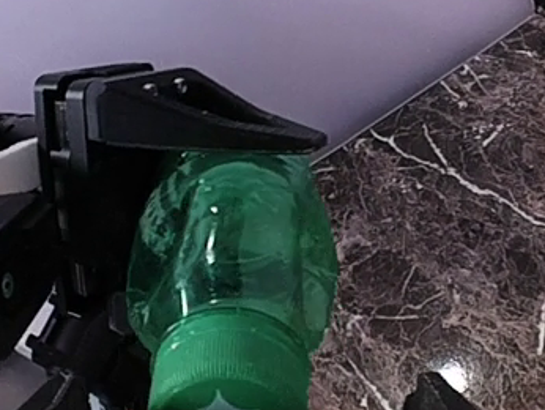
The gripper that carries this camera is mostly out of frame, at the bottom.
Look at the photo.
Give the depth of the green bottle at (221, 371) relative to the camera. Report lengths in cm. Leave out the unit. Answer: 8.5
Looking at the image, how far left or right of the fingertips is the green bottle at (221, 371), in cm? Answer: 0.5 to the left
